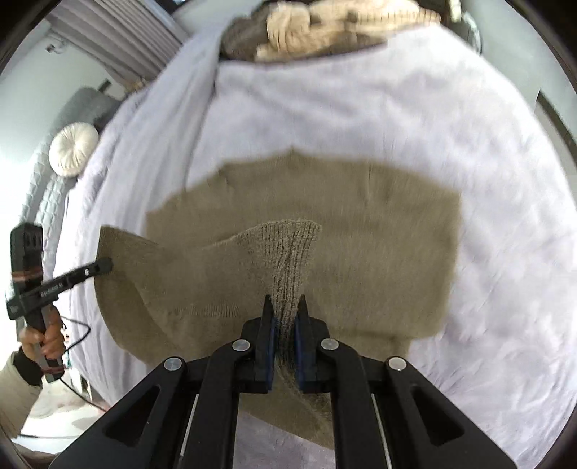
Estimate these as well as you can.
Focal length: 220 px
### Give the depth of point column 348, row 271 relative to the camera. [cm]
~23 cm

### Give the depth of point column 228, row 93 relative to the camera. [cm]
~44 cm

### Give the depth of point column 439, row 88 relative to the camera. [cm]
~21 cm

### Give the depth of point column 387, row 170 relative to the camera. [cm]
~24 cm

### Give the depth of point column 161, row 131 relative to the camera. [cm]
~51 cm

